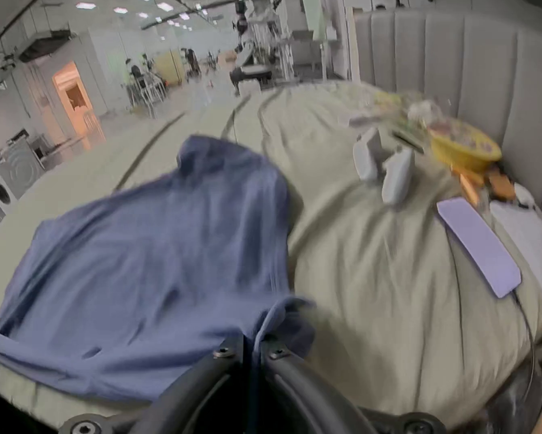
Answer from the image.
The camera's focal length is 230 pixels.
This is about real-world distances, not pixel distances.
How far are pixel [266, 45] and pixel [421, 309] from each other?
4.512 meters
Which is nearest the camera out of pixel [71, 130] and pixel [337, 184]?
Pixel [337, 184]
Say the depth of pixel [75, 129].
4.897 meters
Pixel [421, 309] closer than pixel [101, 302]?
Yes
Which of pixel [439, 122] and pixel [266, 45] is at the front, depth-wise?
Pixel [439, 122]
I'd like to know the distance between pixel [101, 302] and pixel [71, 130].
7.856 meters
